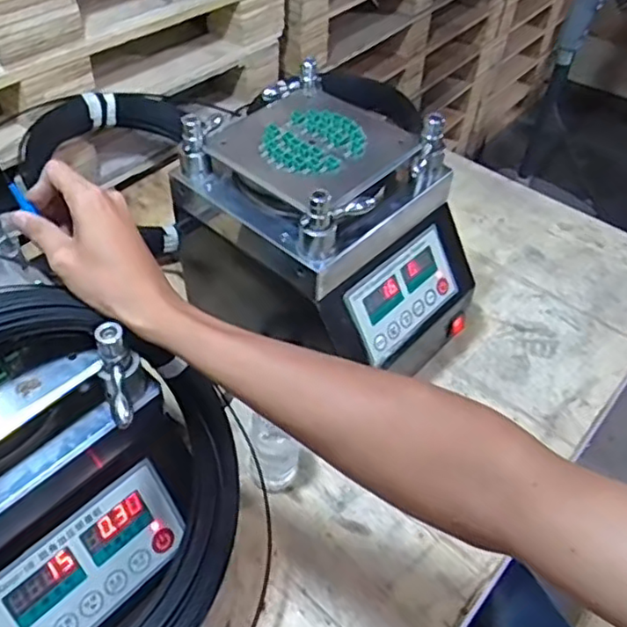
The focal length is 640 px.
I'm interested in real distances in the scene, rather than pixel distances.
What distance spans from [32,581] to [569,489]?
1.196 ft

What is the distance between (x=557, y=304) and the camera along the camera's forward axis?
0.888 m

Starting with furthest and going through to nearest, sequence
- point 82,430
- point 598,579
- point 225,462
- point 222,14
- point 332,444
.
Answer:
point 222,14 → point 225,462 → point 82,430 → point 332,444 → point 598,579

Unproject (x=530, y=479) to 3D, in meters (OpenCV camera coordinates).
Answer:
(0.116, 0.088, 0.358)

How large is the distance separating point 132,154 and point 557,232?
2.356 feet

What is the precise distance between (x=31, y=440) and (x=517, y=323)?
627 mm

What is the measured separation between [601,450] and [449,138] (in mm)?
1180

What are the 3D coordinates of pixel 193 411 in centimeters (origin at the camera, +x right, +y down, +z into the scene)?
(-9.6, 7.6, 50.6)

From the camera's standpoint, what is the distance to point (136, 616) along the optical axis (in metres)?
0.506

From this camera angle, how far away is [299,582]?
633 mm

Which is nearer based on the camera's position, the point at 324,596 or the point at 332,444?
the point at 332,444

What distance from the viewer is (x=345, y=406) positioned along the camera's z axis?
409 millimetres

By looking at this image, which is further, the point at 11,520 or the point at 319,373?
the point at 11,520

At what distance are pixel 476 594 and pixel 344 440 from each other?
1.060 feet

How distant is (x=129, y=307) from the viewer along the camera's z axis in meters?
0.437

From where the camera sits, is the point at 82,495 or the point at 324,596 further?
the point at 324,596

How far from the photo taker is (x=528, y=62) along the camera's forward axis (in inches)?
94.72

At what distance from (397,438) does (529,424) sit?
1.383ft

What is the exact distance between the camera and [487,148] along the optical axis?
2482 mm

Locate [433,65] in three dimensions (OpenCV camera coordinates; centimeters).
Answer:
(35.8, -74.2, 186.9)

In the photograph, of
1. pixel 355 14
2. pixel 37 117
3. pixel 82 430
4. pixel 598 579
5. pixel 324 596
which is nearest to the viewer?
pixel 598 579

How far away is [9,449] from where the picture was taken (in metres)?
0.457

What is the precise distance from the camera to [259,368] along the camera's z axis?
422 mm
